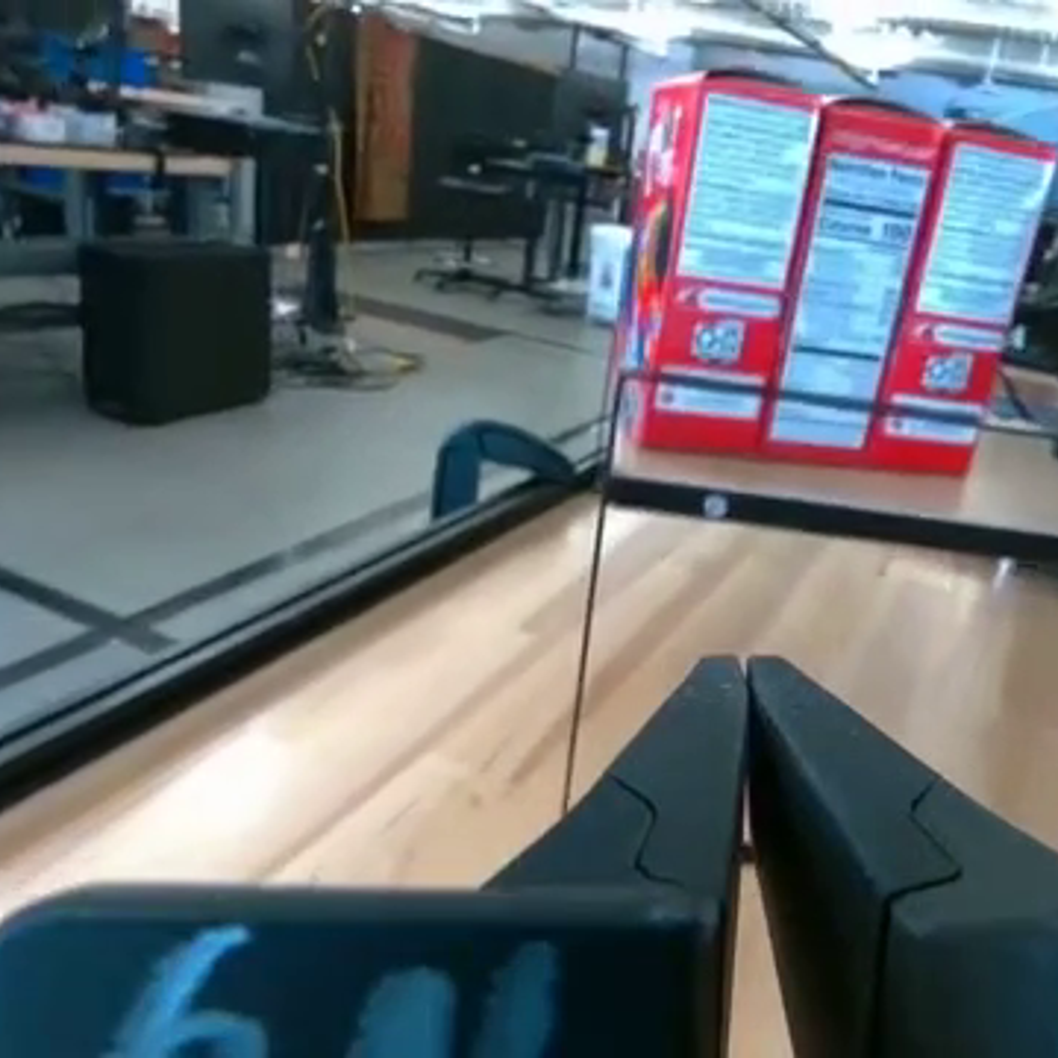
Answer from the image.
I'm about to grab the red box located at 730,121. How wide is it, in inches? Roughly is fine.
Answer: Approximately 2 inches.
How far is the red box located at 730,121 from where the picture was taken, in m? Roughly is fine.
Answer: 0.30 metres from the camera.
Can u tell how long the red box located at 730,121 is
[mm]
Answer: Best guess, 120 millimetres.
